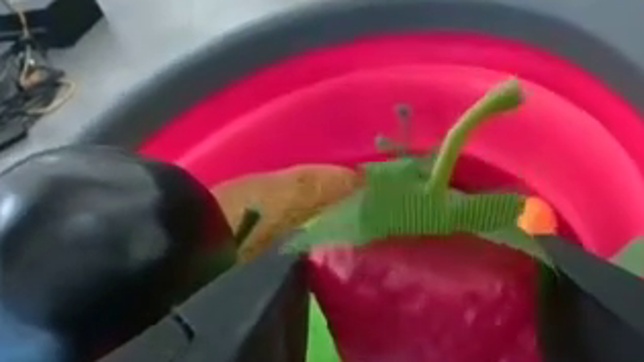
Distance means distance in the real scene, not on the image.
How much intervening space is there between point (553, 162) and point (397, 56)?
67mm

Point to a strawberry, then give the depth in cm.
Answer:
[428,322], 9.4 cm

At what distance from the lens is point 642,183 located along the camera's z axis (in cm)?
16.5

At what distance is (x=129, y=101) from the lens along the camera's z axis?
0.767 ft

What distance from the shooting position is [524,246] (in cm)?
9.7

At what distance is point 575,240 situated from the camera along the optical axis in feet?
0.627

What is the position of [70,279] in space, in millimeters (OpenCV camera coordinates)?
(-46, 18, 125)

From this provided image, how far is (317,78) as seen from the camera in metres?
0.243

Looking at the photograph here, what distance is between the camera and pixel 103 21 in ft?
10.252

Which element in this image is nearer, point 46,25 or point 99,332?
point 99,332

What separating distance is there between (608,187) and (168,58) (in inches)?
102.45

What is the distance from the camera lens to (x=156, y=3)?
3059 millimetres

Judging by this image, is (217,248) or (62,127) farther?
(62,127)

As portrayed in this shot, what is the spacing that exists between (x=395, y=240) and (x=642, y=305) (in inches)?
1.35

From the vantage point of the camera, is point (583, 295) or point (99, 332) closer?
point (583, 295)

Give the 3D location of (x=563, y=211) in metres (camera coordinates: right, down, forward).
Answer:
(0.073, 0.009, 0.196)

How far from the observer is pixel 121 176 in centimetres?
13.9

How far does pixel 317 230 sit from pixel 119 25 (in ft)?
10.324
